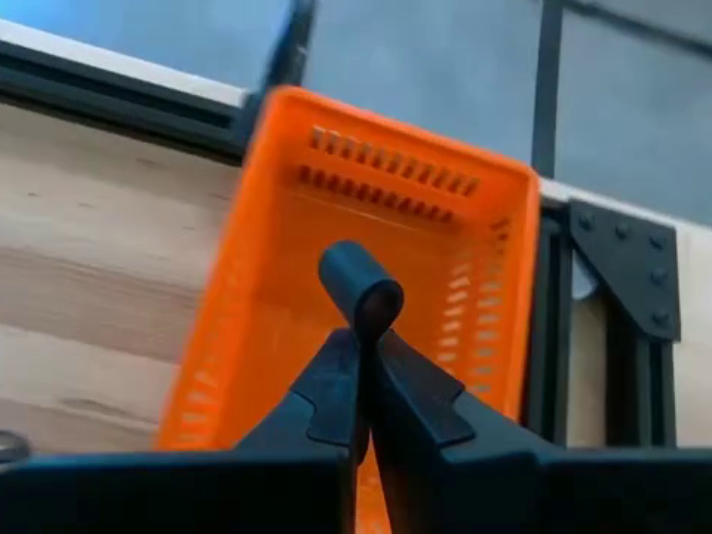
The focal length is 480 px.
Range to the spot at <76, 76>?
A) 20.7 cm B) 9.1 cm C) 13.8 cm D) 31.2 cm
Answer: A
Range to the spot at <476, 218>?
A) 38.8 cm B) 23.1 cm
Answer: B
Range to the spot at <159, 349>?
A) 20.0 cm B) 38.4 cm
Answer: A
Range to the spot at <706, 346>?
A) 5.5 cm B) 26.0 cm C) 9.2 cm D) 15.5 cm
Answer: B
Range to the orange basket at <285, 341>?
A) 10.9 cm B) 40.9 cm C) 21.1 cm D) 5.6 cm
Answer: C
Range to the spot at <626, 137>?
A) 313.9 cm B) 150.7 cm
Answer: B
